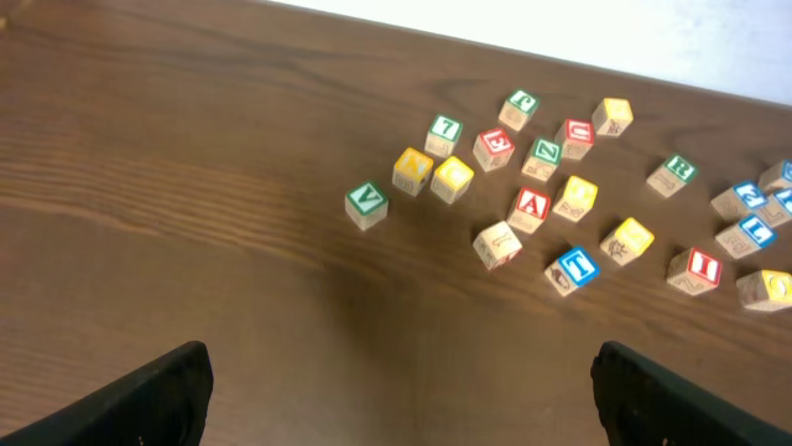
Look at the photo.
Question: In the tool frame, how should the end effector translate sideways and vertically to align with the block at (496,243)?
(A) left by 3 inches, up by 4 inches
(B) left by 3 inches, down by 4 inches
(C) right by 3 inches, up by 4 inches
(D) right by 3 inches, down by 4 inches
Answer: D

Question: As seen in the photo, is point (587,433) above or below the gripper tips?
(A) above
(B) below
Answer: B

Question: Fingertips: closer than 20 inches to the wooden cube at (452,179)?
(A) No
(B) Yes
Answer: B

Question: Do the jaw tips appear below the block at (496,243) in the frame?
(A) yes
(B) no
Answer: A

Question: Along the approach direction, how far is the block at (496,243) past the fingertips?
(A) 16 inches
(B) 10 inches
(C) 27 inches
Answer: B

